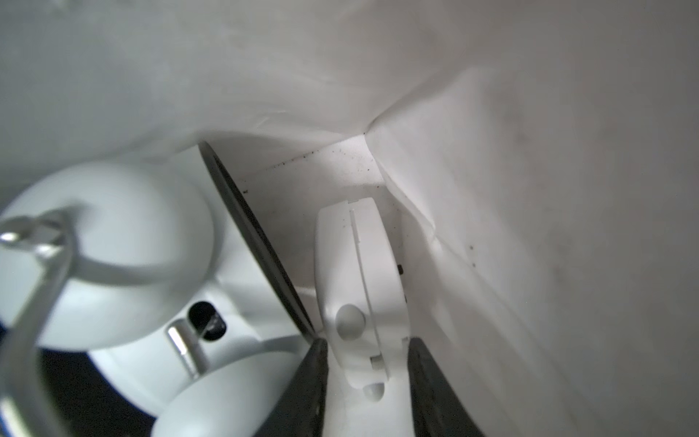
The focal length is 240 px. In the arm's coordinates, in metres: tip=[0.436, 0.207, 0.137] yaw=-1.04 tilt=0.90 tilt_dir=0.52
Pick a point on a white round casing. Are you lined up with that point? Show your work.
White round casing: pixel (355, 280)
Where the gripper would land if it went straight down: (361, 349)
Gap right in the image ≈ -0.003 m
Gap up in the image ≈ 0.028 m
Image right, in the arm's axes = (cos(yaw), sin(yaw)) = (cos(-1.04), sin(-1.04)) = (0.506, -0.862)
Image up, in the arm's axes = (-sin(yaw), cos(yaw)) = (0.862, 0.506)
Move = gap right * image right + gap up * image up = -0.003 * (0.506, -0.862) + 0.028 * (0.862, 0.506) = (0.023, 0.017) m
Goal = tip + move = (0.436, 0.207) + (0.023, 0.017) = (0.459, 0.224) m
Length of the move = sqrt(0.023^2 + 0.017^2) = 0.029 m
Lined up (within 0.02 m)? 0.029 >= 0.02, so no
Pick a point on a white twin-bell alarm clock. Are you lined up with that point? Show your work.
White twin-bell alarm clock: pixel (113, 245)
Where the gripper would land if it went straight down: (361, 349)
Gap right in the image ≈ -0.070 m
Gap up in the image ≈ 0.026 m
Image right, in the arm's axes = (cos(yaw), sin(yaw)) = (cos(-1.04), sin(-1.04)) = (0.506, -0.862)
Image up, in the arm's axes = (-sin(yaw), cos(yaw)) = (0.862, 0.506)
Move = gap right * image right + gap up * image up = -0.070 * (0.506, -0.862) + 0.026 * (0.862, 0.506) = (-0.013, 0.073) m
Goal = tip + move = (0.436, 0.207) + (-0.013, 0.073) = (0.423, 0.280) m
Length of the move = sqrt((-0.013)^2 + 0.073^2) = 0.074 m
Lined up (within 0.02 m)? 0.074 >= 0.02, so no
